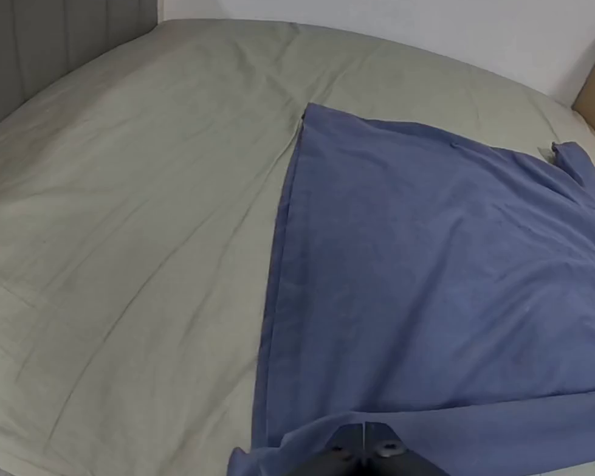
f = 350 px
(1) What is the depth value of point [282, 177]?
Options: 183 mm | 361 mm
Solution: 361 mm
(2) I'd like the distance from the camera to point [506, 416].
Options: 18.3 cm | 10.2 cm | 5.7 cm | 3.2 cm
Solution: 18.3 cm
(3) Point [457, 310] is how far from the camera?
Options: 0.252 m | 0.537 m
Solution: 0.252 m
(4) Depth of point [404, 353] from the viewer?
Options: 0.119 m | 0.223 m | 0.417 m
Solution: 0.223 m
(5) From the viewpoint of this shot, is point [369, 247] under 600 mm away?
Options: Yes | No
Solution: Yes
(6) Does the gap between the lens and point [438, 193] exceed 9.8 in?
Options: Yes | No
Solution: Yes
